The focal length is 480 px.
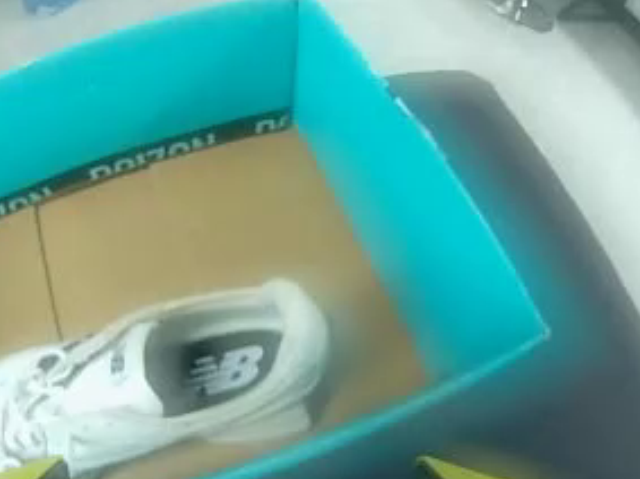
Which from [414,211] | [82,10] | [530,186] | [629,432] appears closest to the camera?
[414,211]

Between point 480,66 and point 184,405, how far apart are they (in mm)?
1871

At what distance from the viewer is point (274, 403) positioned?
9.88 inches

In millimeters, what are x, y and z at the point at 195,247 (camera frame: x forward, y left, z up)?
(377, 100, -6)

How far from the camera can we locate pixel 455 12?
1.939 metres

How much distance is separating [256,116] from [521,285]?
281 mm

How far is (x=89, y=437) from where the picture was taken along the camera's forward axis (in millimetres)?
217

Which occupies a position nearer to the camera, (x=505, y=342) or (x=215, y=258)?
(x=505, y=342)

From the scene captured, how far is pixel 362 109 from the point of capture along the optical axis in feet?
1.031

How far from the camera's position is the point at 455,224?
0.260 metres

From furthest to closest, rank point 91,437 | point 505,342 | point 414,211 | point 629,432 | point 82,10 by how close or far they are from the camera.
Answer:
point 82,10 → point 629,432 → point 414,211 → point 505,342 → point 91,437

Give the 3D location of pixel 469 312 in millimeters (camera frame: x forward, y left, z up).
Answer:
(274, -90, -42)

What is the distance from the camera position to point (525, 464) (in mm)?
326

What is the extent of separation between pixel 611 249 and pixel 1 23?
2.651m

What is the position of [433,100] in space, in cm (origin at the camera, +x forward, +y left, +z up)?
(50.1, -12.6, 15.3)

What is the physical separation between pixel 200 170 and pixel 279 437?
237 mm

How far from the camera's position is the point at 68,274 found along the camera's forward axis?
1.155 ft

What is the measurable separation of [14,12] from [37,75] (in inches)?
83.21

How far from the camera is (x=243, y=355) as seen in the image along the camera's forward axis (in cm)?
28.5

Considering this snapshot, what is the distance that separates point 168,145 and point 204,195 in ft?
0.183

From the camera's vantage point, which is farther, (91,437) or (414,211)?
(414,211)

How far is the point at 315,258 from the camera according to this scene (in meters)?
0.383

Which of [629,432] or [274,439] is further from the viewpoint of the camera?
[629,432]
